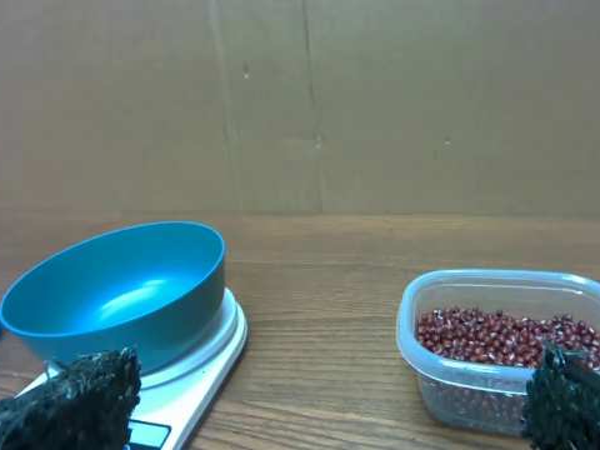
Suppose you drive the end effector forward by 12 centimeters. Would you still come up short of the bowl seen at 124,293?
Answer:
yes
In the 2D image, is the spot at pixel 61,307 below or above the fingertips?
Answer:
above
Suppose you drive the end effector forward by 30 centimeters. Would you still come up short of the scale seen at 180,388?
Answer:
no
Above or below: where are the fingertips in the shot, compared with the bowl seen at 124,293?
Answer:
below
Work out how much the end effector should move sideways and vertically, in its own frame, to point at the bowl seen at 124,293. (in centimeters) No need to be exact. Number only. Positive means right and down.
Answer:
-21, 15
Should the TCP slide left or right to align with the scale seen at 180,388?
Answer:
left
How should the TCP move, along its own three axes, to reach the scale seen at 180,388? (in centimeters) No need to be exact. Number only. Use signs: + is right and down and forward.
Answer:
-12, 18, 16
